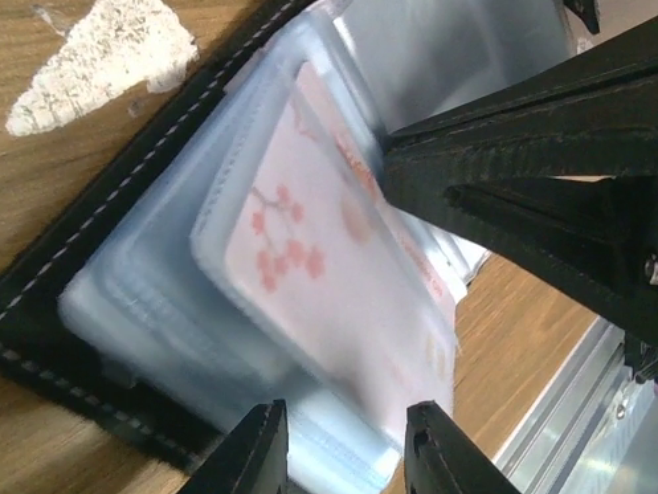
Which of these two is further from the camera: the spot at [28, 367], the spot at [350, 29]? the spot at [350, 29]
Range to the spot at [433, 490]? 7.6cm
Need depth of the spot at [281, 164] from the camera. 9.0cm
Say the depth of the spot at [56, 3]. 7.7cm
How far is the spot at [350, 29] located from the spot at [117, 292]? 7.1cm
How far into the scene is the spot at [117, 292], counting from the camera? 7.9cm
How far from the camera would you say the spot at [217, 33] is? 9.6cm
